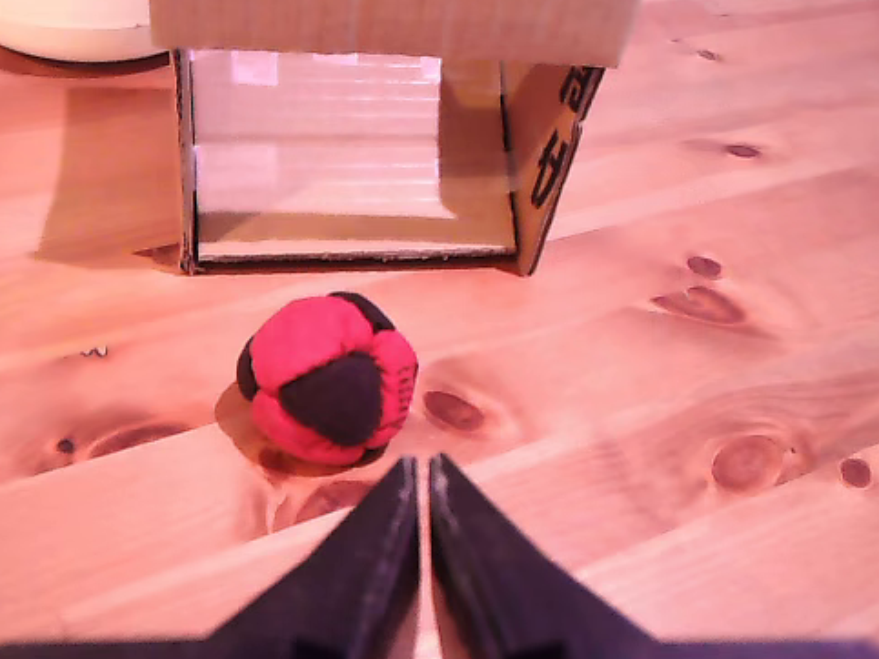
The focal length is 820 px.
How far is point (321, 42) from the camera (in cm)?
26.2
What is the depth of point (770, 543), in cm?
28.0
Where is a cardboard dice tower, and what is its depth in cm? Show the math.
Position in the image: (406, 24)
Edge pixels: (173, 65), (616, 65)
Span in the image = 616 - 173 = 443 px
True span ≈ 14.9 cm
Depth = focal length × true span / span in the image = 820 × 14.9 / 443 = 27.6 cm
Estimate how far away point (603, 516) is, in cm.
27.9
